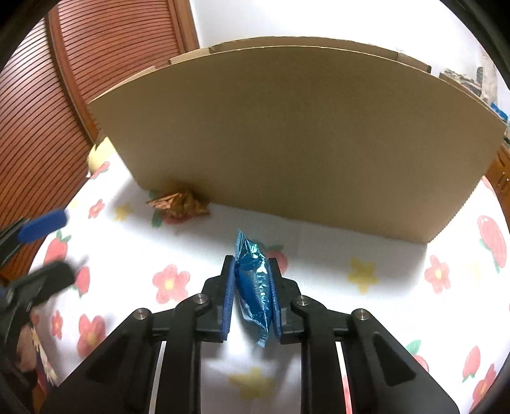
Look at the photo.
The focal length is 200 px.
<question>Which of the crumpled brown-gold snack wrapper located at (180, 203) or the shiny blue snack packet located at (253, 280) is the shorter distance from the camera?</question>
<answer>Going with the shiny blue snack packet.</answer>
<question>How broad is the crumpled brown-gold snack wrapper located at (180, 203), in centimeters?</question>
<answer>I'd estimate 3 cm.</answer>
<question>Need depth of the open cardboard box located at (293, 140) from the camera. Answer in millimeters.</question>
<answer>The camera is 98 mm from the open cardboard box located at (293, 140).</answer>
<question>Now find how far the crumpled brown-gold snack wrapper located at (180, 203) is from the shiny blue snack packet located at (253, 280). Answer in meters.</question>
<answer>Straight line: 0.10 m.</answer>
